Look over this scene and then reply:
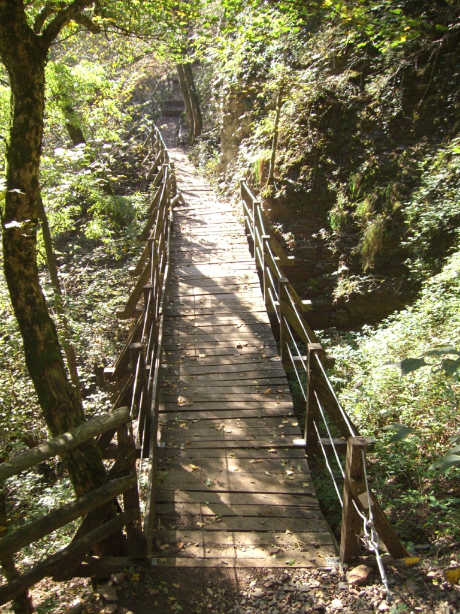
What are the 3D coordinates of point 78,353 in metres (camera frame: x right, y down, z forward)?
(-3.27, 1.00, 9.39)

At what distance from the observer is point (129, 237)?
1304 cm

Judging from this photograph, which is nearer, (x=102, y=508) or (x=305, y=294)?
(x=102, y=508)

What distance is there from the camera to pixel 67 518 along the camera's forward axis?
293 cm

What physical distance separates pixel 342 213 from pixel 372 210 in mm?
655

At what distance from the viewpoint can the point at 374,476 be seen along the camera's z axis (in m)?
4.61

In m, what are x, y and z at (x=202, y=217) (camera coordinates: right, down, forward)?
(-0.76, -2.48, 12.13)

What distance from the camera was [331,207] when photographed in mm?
9656

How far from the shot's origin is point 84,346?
31.2 ft

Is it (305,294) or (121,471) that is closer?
(121,471)

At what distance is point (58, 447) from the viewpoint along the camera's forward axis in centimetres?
290

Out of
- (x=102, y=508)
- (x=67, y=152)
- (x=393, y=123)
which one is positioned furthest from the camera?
(x=393, y=123)

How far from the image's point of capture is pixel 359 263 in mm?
8906

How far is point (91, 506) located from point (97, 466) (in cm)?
64

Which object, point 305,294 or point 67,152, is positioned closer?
point 67,152

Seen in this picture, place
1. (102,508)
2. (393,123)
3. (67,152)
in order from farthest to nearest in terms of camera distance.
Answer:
(393,123)
(67,152)
(102,508)

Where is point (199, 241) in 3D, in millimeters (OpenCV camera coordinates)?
(-726, -1574, 10438)

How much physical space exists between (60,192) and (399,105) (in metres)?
7.19

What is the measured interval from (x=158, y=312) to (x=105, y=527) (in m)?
4.03

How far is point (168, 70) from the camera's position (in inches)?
1050

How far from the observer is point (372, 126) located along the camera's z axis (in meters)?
9.58

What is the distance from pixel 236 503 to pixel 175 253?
6.68 m

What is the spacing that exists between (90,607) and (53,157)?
314 inches
